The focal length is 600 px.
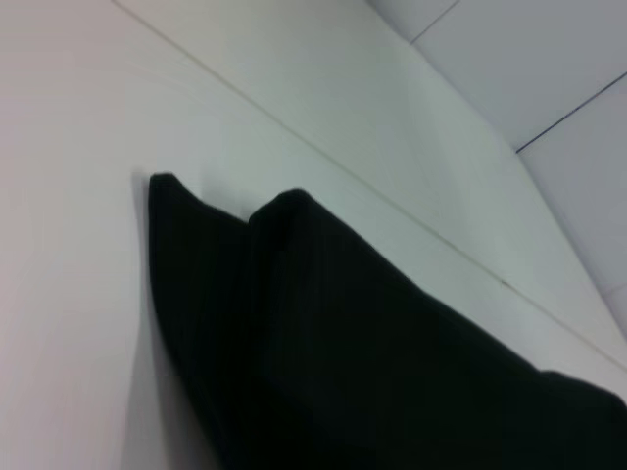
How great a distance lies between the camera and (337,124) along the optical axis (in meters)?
0.54

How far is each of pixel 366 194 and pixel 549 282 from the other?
0.41 m

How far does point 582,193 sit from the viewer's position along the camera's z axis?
3.644 ft

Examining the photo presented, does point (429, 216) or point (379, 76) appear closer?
point (429, 216)

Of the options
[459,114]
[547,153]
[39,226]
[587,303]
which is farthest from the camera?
[547,153]

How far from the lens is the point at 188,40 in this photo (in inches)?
16.09

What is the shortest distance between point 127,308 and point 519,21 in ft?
3.29

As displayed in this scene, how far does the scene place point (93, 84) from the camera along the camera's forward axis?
299 millimetres

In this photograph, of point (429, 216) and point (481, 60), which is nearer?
point (429, 216)

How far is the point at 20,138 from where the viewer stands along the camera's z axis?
24.1 centimetres

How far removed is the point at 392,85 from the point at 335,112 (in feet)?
0.85

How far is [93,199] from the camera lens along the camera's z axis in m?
0.25

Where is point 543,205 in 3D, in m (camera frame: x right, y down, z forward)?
(0.442, -0.064, 1.127)

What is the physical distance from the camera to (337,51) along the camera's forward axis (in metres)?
0.68

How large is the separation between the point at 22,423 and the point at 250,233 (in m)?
0.15

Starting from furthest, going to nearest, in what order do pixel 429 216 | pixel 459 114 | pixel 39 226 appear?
pixel 459 114 → pixel 429 216 → pixel 39 226

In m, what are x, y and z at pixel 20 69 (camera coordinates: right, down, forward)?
(-0.126, -0.075, 0.266)

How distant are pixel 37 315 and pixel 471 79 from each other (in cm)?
105.1

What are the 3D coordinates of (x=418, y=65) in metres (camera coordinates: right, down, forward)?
(0.188, -0.294, 1.012)

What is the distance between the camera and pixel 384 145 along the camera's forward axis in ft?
2.00

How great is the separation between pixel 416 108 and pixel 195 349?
0.64 meters

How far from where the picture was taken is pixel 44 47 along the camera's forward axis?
288 mm

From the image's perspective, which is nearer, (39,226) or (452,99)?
(39,226)
